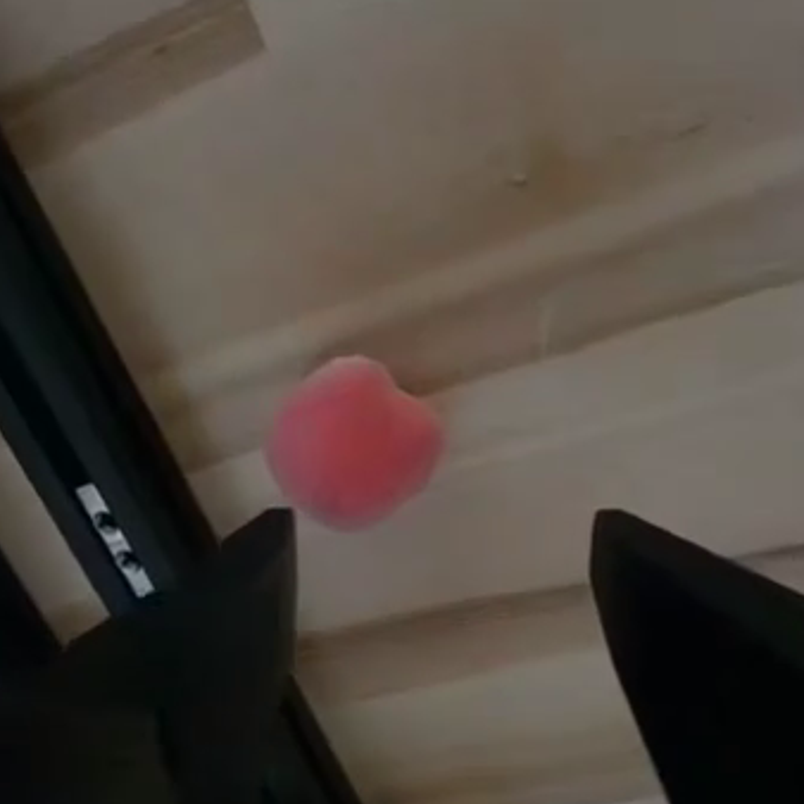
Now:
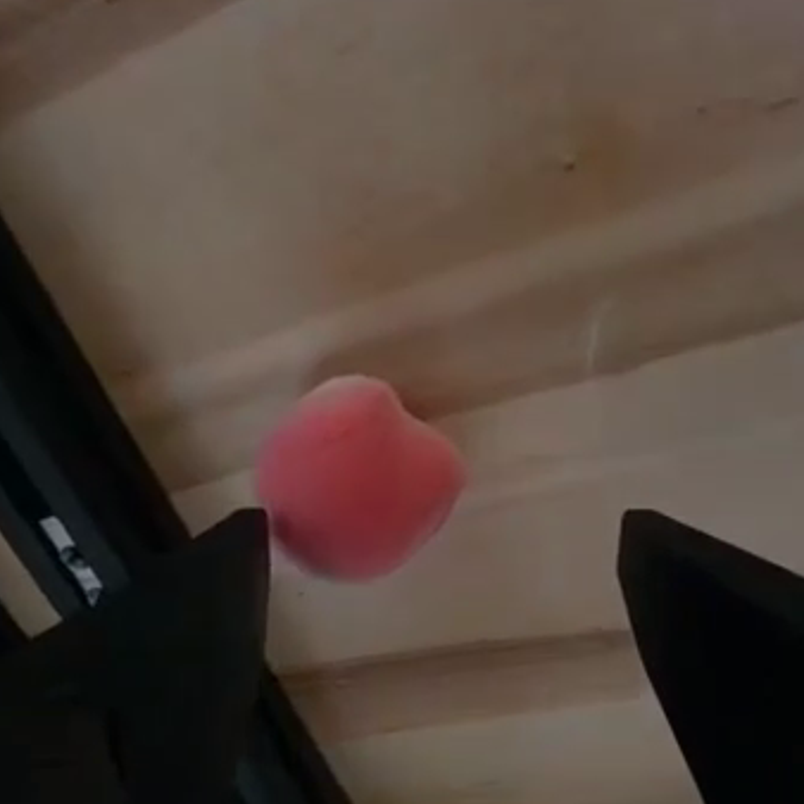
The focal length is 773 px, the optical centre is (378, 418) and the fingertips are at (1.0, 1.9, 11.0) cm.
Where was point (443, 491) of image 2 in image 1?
[427, 459]
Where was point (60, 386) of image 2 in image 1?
[99, 373]
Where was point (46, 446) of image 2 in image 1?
[89, 421]
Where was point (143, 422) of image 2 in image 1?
[166, 407]
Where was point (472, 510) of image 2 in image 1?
[453, 476]
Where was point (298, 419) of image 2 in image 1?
[304, 397]
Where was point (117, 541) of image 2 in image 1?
[146, 507]
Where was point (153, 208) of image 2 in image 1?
[182, 223]
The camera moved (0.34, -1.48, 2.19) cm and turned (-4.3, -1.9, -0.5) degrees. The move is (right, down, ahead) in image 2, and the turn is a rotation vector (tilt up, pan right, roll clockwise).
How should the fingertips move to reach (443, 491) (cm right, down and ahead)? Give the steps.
In image 1: (427, 459)
Lens distortion: small
Without the rotation = (427, 459) rotated by (4.3, 1.9, 0.5) degrees = (453, 402)
Parallax in y = 402 − 491 = -89 px
Pixels from centre = 402 − 418 = -16 px
Depth = (focal length × move down − pixels from centre × move ahead) ÷ parallax = (773 × (-1.48) − (-16) × 2.19) ÷ (-89) = (-1144.04 − (-35.04)) ÷ (-89) = -1109 ÷ (-89) = 12.5 cm
Right of the camera = (x − centre x) × depth ÷ focal length = (443 − 378) × 12.5 ÷ 773 = 1.1 cm
Down from the camera = (y − centre y) × depth ÷ focal length = (491 − 418) × 12.5 ÷ 773 = 1.2 cm
From the fingertips = (right, down, depth) − fingertips = (1.1, 1.2, 12.5) − (1.0, 1.9, 11.0) = (0.1, -0.7, 1.5) cm
Would the fingertips close on that exact spot? no
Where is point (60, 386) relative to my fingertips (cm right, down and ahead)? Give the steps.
In image 1: (99, 373)
Lens distortion: small
Without the rotation = (99, 373) rotated by (4.3, 1.9, 0.5) degrees = (126, 313)
Parallax in y = 313 − 386 = -73 px
Pixels from centre = 313 − 418 = -105 px
Depth = (focal length × move down − pixels from centre × move ahead) ÷ parallax = (773 × (-1.48) − (-105) × 2.19) ÷ (-73) = (-1144.04 − (-229.95)) ÷ (-73) = -914.09 ÷ (-73) = 12.5 cm
Right of the camera = (x − centre x) × depth ÷ focal length = (60 − 378) × 12.5 ÷ 773 = -5.1 cm
Down from the camera = (y − centre y) × depth ÷ focal length = (386 − 418) × 12.5 ÷ 773 = -0.5 cm
From the fingertips = (right, down, depth) − fingertips = (-5.1, -0.5, 12.5) − (1.0, 1.9, 11.0) = (-6.1, -2.4, 1.5) cm
Would the fingertips close on that exact spot? no
